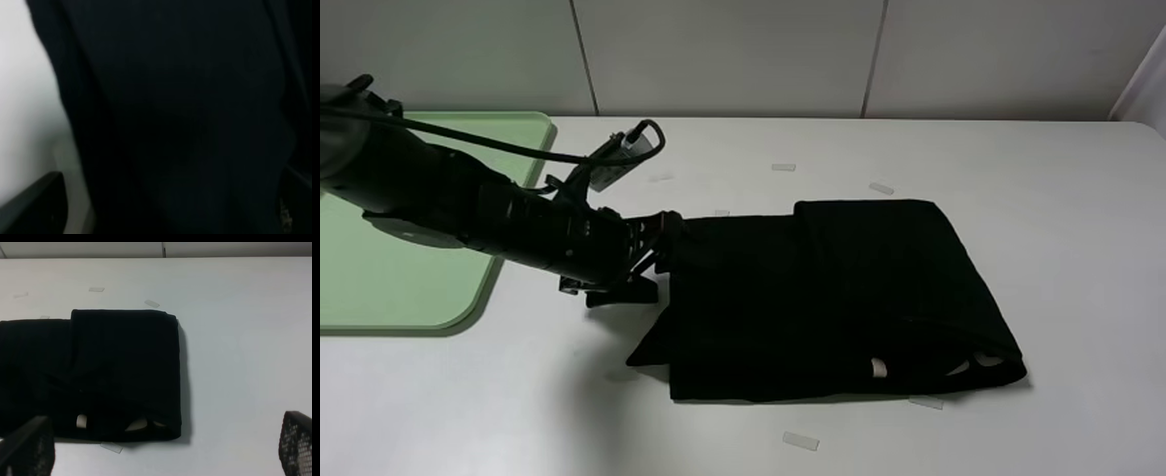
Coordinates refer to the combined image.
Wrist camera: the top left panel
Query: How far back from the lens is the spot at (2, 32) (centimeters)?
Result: Approximately 9.6 cm.
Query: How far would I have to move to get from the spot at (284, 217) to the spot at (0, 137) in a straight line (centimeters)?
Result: Somewhere around 10.7 cm.
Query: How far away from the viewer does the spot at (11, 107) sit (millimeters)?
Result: About 99 mm from the camera.
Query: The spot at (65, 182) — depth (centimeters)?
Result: I'd estimate 12.4 cm.
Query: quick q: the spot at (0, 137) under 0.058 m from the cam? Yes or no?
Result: no
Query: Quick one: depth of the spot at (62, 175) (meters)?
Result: Somewhere near 0.121 m.
